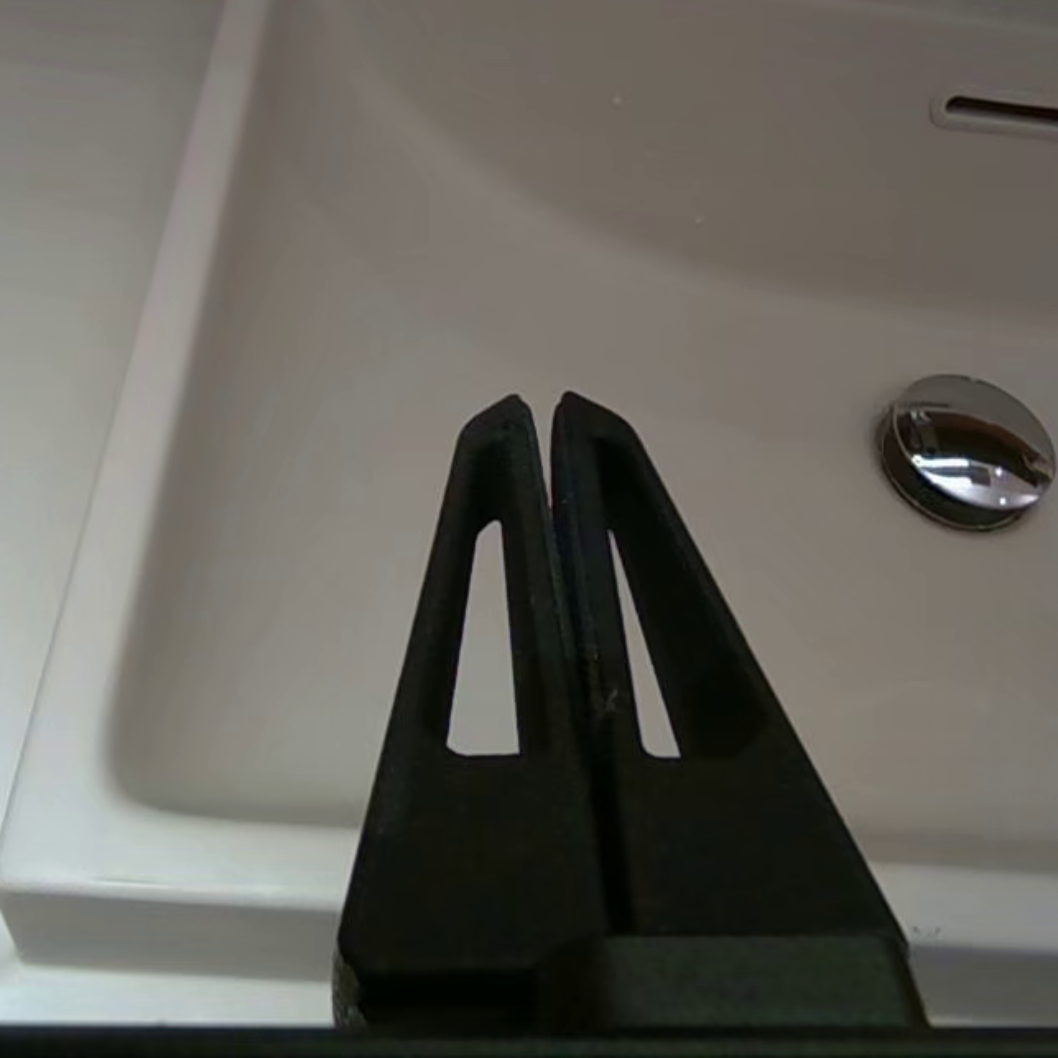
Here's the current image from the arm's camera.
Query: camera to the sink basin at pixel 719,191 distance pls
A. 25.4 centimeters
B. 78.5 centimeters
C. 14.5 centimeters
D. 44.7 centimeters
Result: D.
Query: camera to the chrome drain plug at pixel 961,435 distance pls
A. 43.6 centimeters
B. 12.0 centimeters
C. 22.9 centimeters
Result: A.
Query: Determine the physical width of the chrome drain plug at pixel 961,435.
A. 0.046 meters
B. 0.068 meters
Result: B.
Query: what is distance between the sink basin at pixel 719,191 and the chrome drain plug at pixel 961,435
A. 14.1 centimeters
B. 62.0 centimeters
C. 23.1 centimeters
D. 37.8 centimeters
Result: A.
